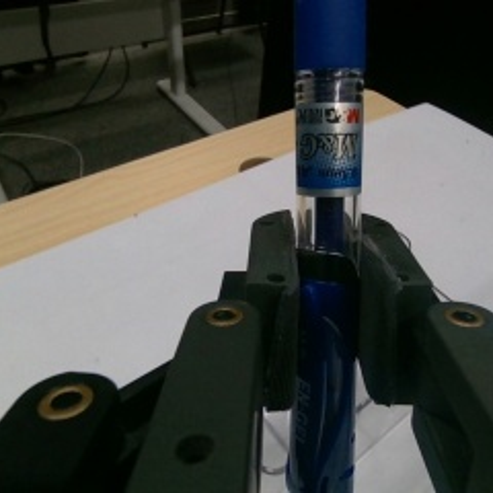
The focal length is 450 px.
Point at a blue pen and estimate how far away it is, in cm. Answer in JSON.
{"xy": [331, 19], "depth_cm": 9.0}
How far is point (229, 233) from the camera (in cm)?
36.3
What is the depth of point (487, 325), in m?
0.07
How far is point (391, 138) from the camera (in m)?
0.49
